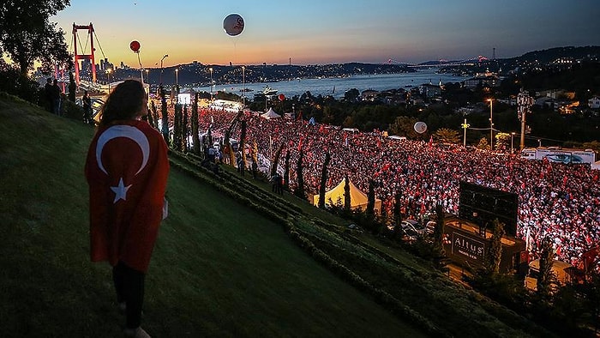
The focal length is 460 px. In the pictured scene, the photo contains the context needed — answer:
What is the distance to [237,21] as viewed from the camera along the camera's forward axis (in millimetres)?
24656

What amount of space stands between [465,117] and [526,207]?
166 feet

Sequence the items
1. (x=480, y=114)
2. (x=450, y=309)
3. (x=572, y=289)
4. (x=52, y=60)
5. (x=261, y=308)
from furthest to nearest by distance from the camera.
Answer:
(x=480, y=114) → (x=52, y=60) → (x=572, y=289) → (x=450, y=309) → (x=261, y=308)

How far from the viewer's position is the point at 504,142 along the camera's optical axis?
61.3m

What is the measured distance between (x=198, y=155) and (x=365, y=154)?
15.6 metres

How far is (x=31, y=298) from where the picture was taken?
4.10 meters

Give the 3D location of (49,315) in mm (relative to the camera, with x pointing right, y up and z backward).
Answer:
(-2159, -1258, -3980)

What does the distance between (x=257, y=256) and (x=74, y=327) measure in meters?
5.75

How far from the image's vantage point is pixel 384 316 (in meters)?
9.74

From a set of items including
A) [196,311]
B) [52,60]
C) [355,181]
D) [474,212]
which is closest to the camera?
[196,311]

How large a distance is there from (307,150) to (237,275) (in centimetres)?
3999

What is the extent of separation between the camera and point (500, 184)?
98.5 feet

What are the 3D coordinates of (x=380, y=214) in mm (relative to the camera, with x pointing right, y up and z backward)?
(5003, -2863, -28859)

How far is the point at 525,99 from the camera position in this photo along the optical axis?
1708 inches

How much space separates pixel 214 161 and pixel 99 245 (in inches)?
854

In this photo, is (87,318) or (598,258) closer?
(87,318)

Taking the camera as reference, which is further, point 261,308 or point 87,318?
point 261,308

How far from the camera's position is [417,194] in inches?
1206

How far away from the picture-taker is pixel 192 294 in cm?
570

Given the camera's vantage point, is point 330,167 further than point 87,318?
Yes

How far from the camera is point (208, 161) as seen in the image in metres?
22.9

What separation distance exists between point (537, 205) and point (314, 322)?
2297cm

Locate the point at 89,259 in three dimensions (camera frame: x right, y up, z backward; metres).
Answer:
(-2.40, -1.03, -5.28)
